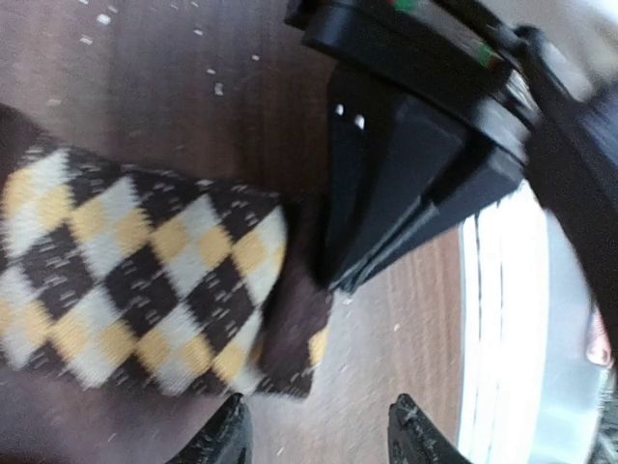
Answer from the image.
1. Distance of pixel column 225, row 94 from the lens? Roughly is fine.
about 117 mm
2. Depth of pixel column 123, row 426 from the viewer? Roughly is fine.
about 94 mm
3. distance camera pixel column 206, row 108
Roughly is fine.
about 114 mm
4. does pixel column 466, row 262 exceed 300 mm in distance from the camera
Yes or no?
no
5. Camera-to-pixel column 220, row 52 range? Roughly is fine.
about 116 mm
6. What's the distance to pixel column 407, row 365 from the camera position? Roughly is fine.
about 160 mm
7. I'd like the distance from the camera to pixel column 477, row 19. Roughly is fine.
about 55 mm
